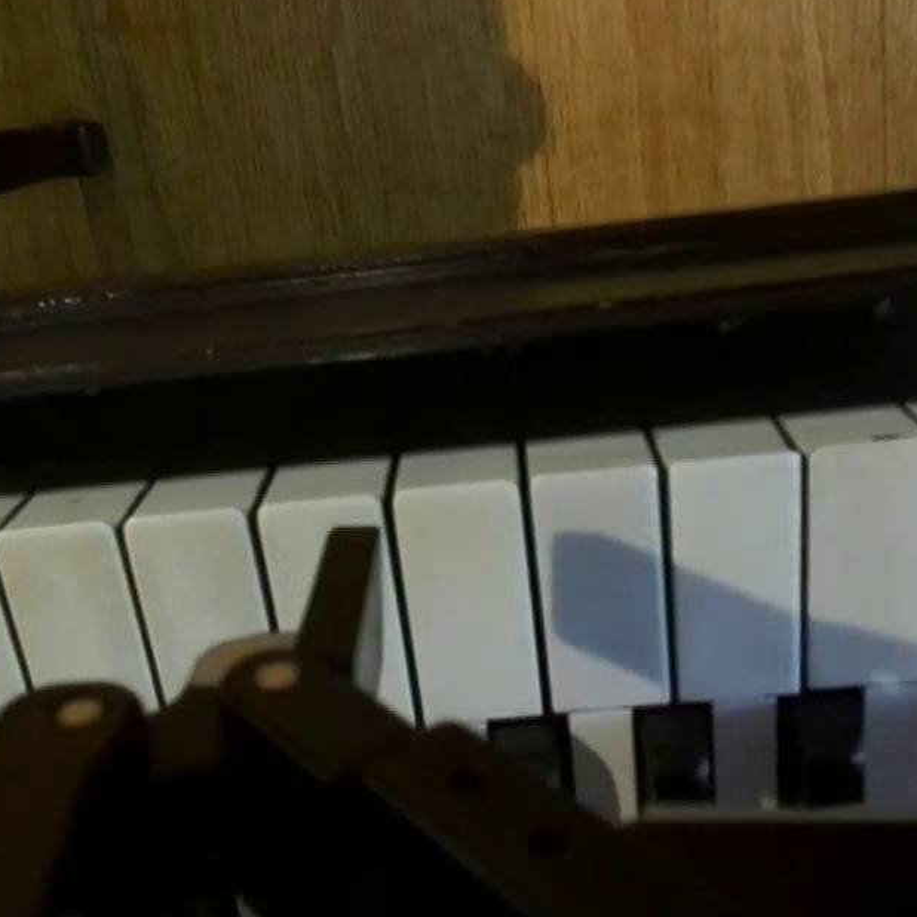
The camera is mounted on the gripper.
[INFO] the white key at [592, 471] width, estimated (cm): 2
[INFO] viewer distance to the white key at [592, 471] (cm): 18
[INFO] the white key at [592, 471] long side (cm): 5
